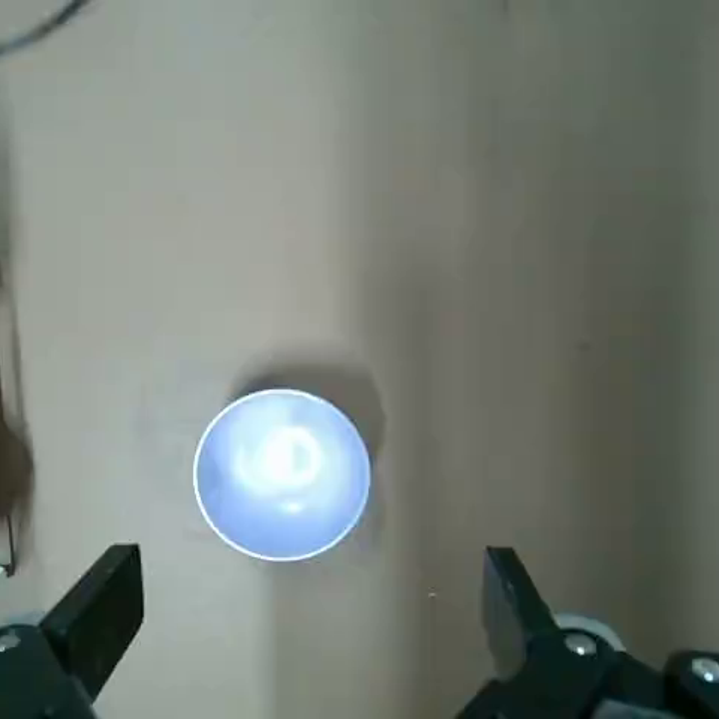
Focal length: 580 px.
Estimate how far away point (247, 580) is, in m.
0.515
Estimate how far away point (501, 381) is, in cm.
50.3
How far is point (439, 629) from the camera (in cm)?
52.1
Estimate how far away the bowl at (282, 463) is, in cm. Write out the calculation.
Physical size: about 14.1 cm
Edges: (193, 475), (370, 475)
Size in the image = 370 - 193 = 177 px
Distance = focal length * physical size / size in the image = 580 * 14.1 / 177 = 46.2 cm
